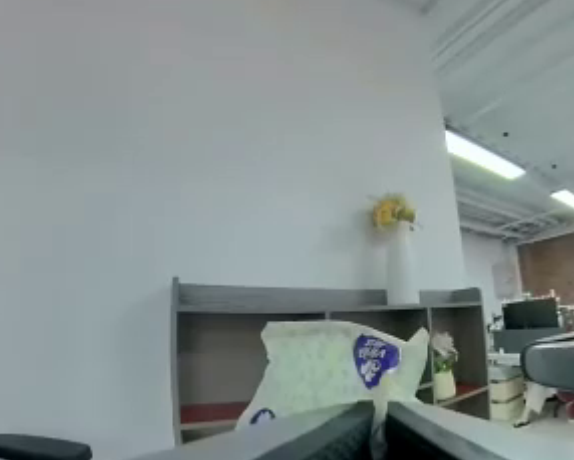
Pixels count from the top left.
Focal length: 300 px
Of pixel (494, 382) and pixel (129, 177), which is a longer way from the camera? pixel (494, 382)
I want the depth gap: how far behind pixel (277, 25) is pixel (504, 394)? In centimetres, please. around 121.4 cm
Estimate how far from the lens the shelf @ (223, 296) is. In centimetres, please. around 69.9 cm
I want to know how far the shelf @ (223, 296) is from pixel (277, 25). In centimetres, please. around 94.7 cm
Pixel (159, 69) from pixel (129, 177), distance? In centimetres, please. around 33.7 cm
